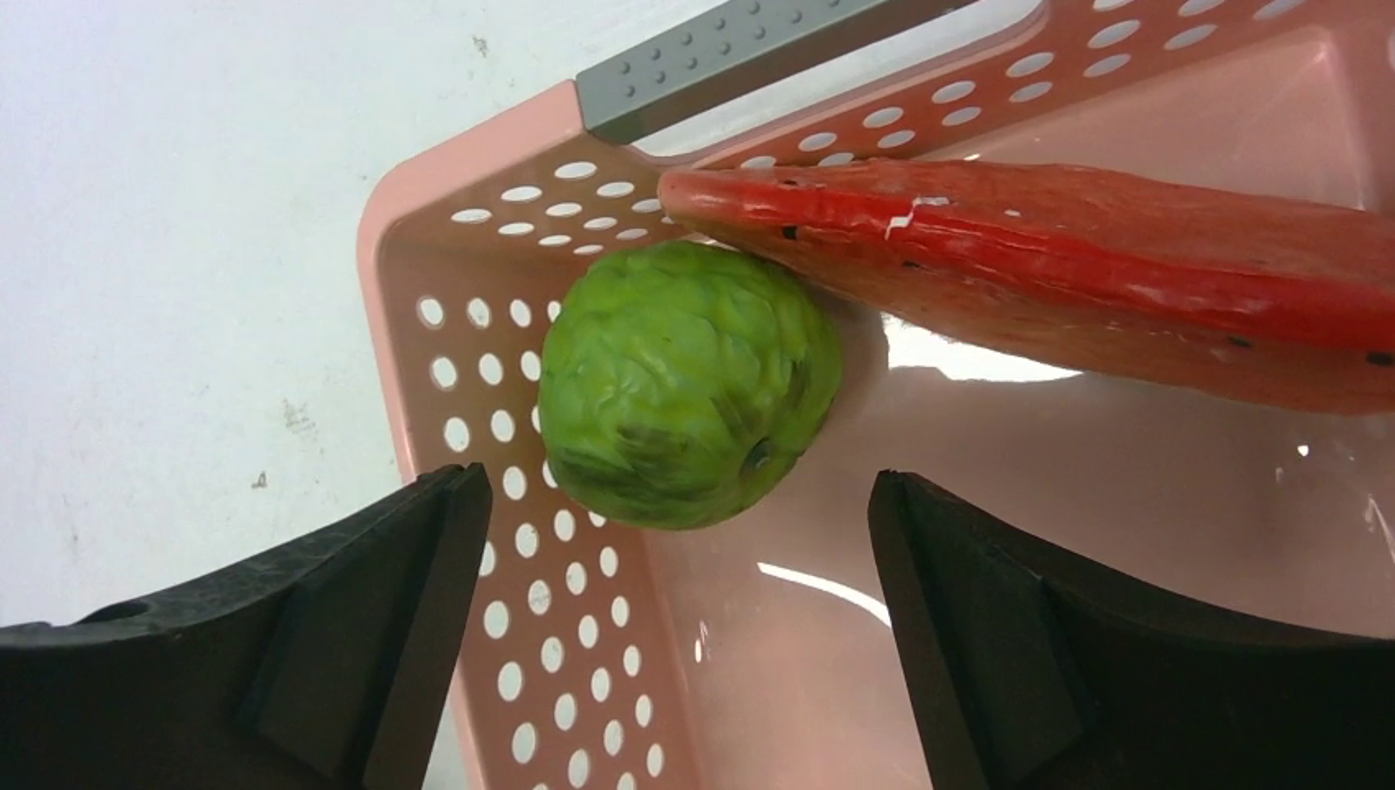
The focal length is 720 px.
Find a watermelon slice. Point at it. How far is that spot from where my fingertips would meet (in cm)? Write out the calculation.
Where the fingertips would meet: at (677, 482), depth ≈ 14.9 cm
Watermelon slice: at (1111, 272), depth ≈ 11.7 cm
Forward = object depth - fingertip depth = 11.7 - 14.9 = -3.2 cm
Right of the fingertips ≈ 7.2 cm
Down from the fingertips ≈ -3.8 cm
Total distance = √(forward² + right² + down²) = √((-3.2)² + 7.2² + (-3.8)²) = 8.7 cm
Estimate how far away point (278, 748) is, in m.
0.075
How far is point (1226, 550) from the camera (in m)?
0.162
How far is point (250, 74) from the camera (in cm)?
29.2
